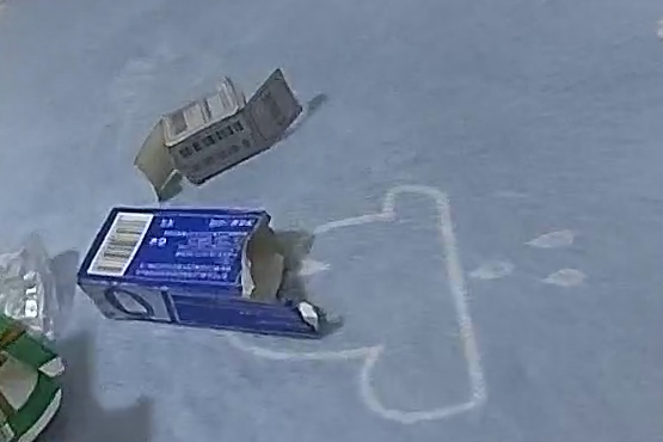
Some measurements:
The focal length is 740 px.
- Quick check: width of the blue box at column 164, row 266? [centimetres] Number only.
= 5.5
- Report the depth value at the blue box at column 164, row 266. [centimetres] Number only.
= 33.5
